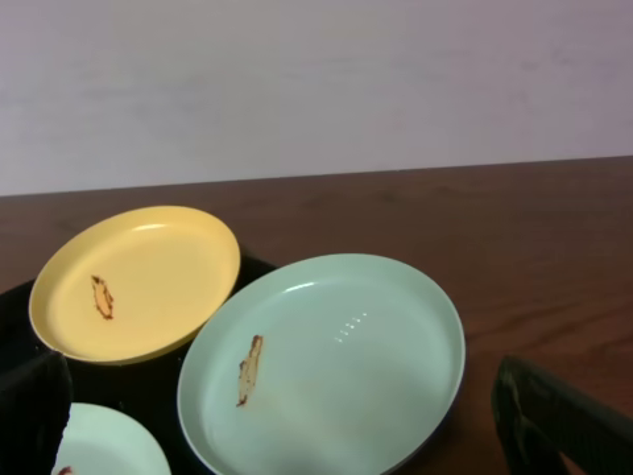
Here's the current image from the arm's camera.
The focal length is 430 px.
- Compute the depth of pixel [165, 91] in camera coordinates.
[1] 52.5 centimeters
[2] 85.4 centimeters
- [1]
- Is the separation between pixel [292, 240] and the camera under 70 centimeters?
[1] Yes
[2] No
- [1]
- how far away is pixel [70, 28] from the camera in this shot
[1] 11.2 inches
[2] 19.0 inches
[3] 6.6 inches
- [2]
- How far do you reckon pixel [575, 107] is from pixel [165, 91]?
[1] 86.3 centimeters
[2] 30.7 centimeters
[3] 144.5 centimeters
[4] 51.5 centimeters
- [4]
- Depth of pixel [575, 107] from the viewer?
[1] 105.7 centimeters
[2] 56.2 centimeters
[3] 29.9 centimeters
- [2]
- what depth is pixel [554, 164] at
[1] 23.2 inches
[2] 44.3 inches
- [1]
